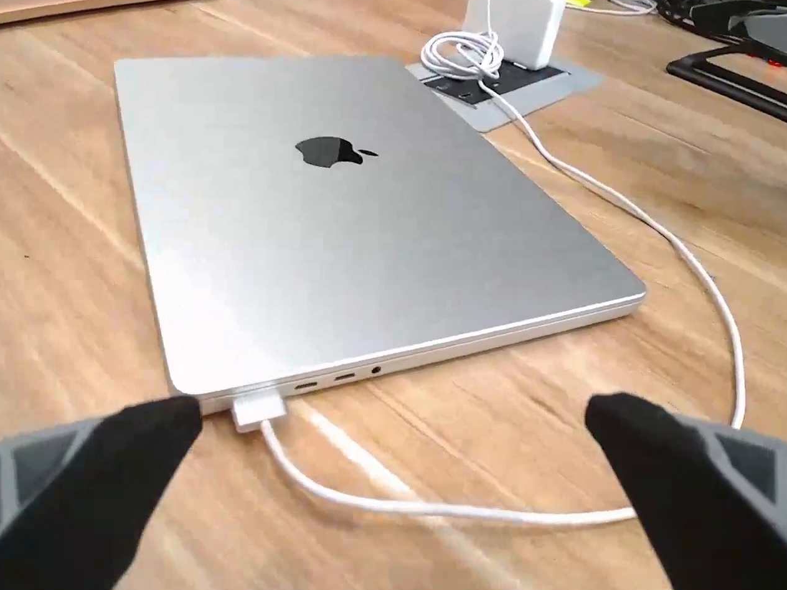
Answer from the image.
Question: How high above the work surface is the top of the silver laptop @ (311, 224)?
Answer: 19 mm.

